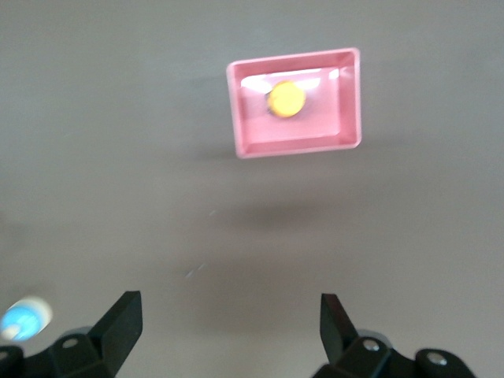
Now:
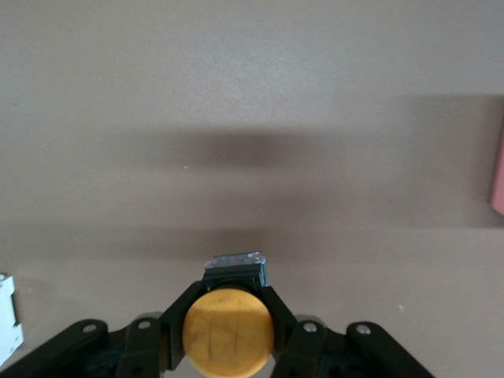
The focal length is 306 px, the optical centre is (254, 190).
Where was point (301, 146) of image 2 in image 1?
[126, 118]
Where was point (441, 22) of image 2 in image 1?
[188, 39]
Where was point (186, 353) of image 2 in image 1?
on the gripper
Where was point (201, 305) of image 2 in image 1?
moved
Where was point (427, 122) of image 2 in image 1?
[194, 97]
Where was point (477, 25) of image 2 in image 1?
[208, 39]
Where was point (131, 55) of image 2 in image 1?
[24, 75]
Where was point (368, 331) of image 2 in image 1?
on the gripper
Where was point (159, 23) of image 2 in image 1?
[36, 56]
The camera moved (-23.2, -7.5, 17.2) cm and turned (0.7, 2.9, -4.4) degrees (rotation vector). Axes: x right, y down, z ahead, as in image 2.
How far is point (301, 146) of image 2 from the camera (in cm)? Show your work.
Match in image 1: (126, 118)
Lens distortion: small
Corrected for the turn = (126, 118) rotated by (-0.7, -2.9, 4.4) degrees = (114, 110)
Shift in x = 114 - 301 = -187 px
Pixels from centre = 114 - 254 = -140 px
Depth = (focal length * move right - pixels from centre * move ahead) / shift = (306 * (-23.2) - (-140) * 17.2) / (-187) = (-7099.2 - (-2408)) / (-187) = -4691.2 / (-187) = 25.1 cm
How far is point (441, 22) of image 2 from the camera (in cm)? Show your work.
Match in image 1: (188, 39)
Lens distortion: small
Corrected for the turn = (188, 39) rotated by (-0.7, -2.9, 4.4) degrees = (184, 37)
Shift in x = 184 - 441 = -257 px
Pixels from centre = 184 - 254 = -70 px
Depth = (focal length * move right - pixels from centre * move ahead) / shift = (306 * (-23.2) - (-70) * 17.2) / (-257) = (-7099.2 - (-1204)) / (-257) = -5895.2 / (-257) = 22.9 cm
